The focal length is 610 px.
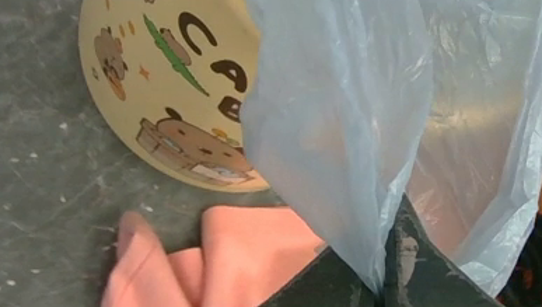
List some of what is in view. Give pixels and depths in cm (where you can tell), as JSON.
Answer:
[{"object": "bin", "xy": [165, 55], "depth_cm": 29.4}, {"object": "film", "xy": [349, 42]}]

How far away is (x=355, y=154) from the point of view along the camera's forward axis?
0.12m

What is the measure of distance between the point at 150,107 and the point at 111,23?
4.8 centimetres

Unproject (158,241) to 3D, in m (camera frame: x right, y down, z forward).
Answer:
(-0.066, 0.054, 0.394)

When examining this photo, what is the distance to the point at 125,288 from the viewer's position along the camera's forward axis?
0.39m

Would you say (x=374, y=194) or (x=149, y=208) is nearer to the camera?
(x=374, y=194)

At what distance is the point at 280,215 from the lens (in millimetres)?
471

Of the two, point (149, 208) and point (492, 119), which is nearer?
point (492, 119)

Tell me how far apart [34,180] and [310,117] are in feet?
1.05

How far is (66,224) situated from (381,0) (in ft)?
1.05

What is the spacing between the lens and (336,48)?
13.3cm

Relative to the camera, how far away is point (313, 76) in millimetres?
132

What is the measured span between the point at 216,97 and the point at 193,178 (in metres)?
0.13

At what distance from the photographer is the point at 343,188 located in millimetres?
115

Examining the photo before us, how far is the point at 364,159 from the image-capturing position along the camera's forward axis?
116mm

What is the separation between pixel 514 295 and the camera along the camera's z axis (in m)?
0.49

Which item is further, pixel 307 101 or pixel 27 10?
pixel 27 10

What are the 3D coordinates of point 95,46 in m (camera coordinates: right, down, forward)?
(-0.097, -0.061, 0.369)
